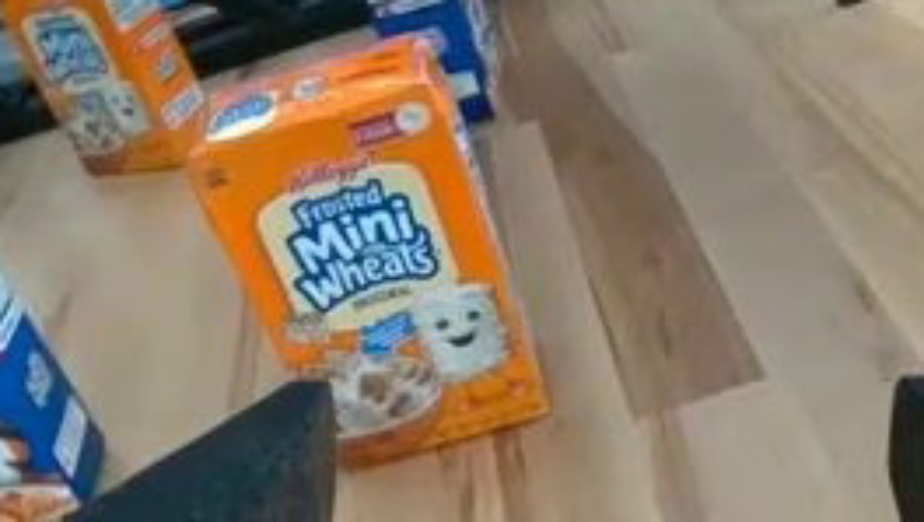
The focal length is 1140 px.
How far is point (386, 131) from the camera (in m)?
0.312
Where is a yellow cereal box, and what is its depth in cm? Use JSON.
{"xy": [330, 169], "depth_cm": 31.7}
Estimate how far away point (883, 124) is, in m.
0.456
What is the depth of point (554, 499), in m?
0.336
